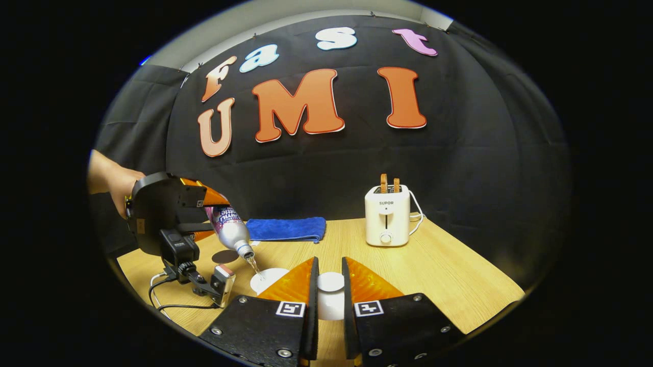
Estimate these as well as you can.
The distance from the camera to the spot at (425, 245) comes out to 33.8 cm.
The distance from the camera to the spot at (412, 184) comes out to 53.5 cm.
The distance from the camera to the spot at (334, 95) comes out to 49.5 cm.
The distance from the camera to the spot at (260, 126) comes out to 56.9 cm.
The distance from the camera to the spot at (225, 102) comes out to 57.2 cm.
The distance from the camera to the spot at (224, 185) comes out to 67.8 cm.
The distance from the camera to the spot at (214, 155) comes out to 65.1 cm.
